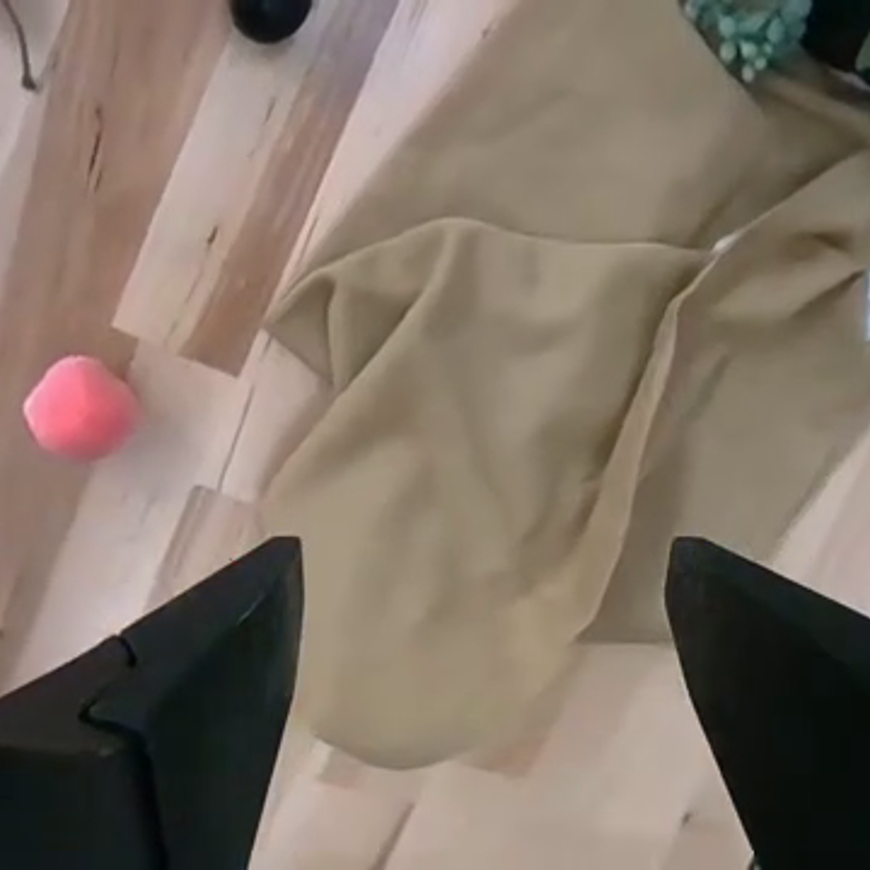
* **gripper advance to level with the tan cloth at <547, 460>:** 16.7cm
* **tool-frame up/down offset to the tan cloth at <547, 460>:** Down: 4.7cm
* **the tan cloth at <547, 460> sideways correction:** Right: 3.1cm
